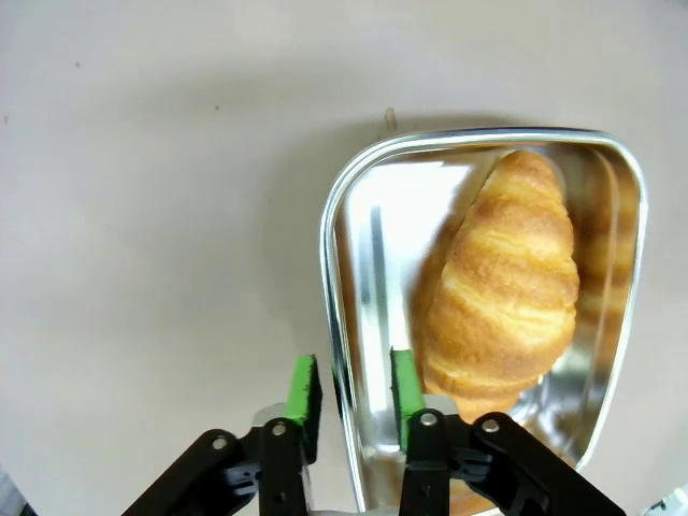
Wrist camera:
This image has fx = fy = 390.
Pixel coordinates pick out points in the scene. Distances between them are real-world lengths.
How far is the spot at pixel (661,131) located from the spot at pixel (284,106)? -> about 21.6 cm
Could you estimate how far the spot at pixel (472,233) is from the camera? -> about 14.9 cm
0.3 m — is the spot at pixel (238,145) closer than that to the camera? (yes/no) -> yes
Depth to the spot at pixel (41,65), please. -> about 12.6 cm
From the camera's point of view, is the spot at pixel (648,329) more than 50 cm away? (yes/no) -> no
